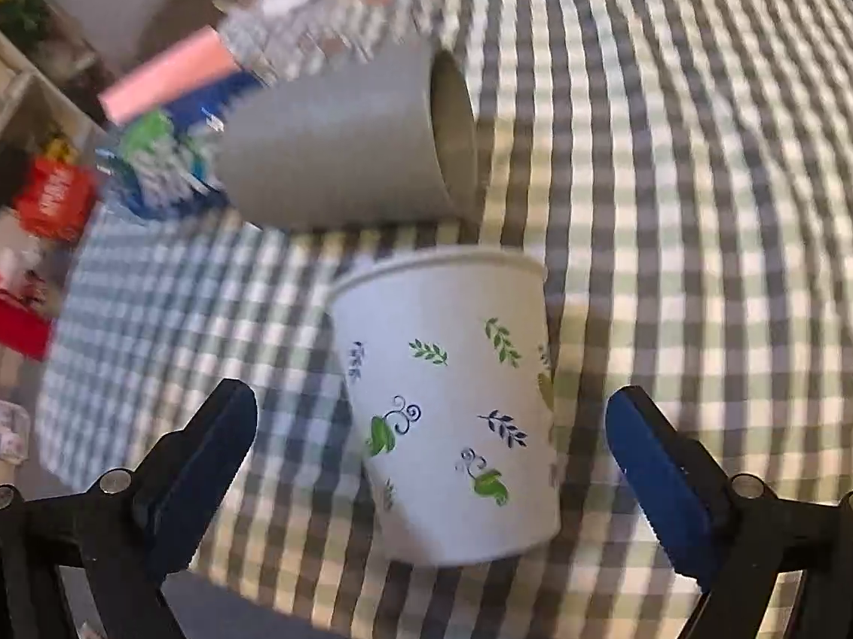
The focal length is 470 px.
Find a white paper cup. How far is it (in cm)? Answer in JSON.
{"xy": [457, 407], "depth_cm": 11.1}
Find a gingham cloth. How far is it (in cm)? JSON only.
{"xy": [734, 203], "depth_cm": 16.9}
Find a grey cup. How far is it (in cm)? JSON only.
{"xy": [343, 149], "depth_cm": 16.4}
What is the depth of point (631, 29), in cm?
22.0
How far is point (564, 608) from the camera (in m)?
0.124
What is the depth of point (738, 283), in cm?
15.5
